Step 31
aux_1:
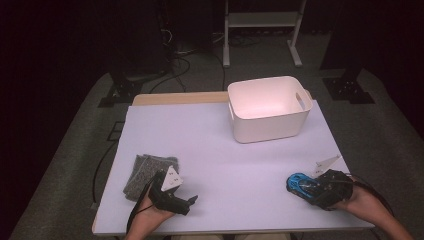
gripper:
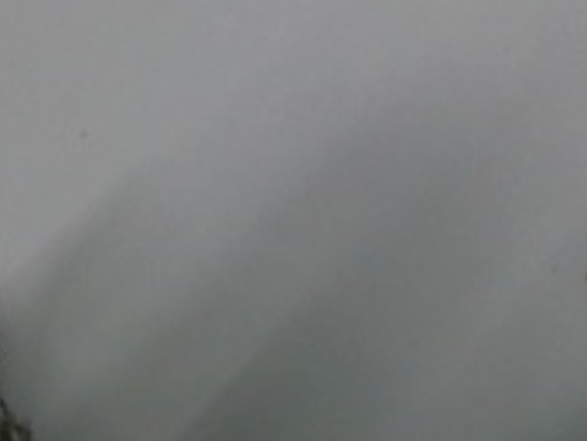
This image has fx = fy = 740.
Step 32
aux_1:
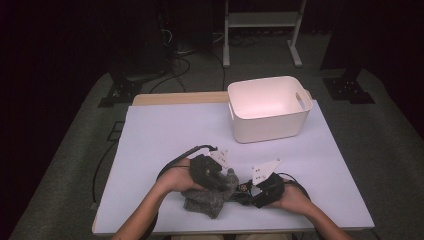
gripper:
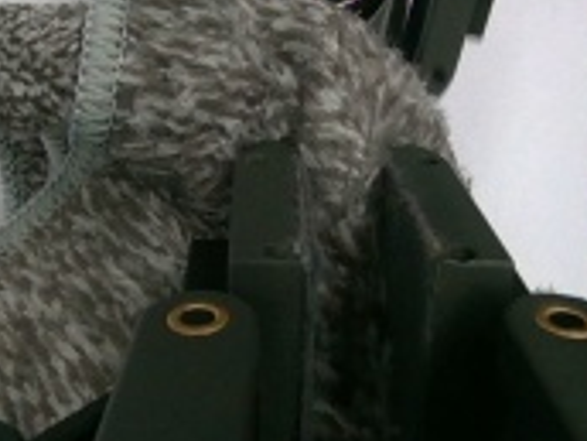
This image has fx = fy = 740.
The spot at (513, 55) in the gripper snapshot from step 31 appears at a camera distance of 15 cm.
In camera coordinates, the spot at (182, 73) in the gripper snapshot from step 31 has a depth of 16 cm.
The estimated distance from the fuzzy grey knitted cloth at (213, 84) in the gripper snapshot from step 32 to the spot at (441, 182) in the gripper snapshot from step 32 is 3 cm.
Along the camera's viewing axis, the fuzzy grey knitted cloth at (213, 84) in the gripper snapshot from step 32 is 9 cm out.
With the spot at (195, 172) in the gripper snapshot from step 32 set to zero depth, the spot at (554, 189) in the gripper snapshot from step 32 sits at 10 cm.
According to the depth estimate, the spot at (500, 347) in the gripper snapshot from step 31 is 13 cm from the camera.
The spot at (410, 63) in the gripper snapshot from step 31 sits 16 cm from the camera.
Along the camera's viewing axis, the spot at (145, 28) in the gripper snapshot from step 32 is 9 cm out.
